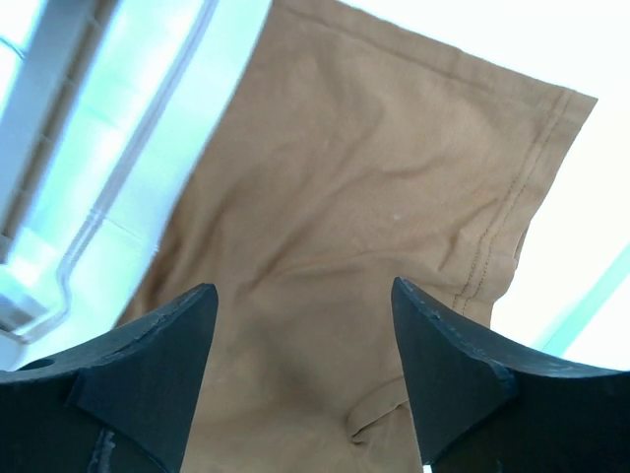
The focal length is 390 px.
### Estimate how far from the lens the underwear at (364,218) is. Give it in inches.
7.7 inches

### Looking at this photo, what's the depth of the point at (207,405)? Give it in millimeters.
190 millimeters

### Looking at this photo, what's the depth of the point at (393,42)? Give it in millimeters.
206 millimeters

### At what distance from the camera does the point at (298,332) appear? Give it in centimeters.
18.9 centimeters

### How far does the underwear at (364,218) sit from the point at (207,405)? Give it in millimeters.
121 millimeters

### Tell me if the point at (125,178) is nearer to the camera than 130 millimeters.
no

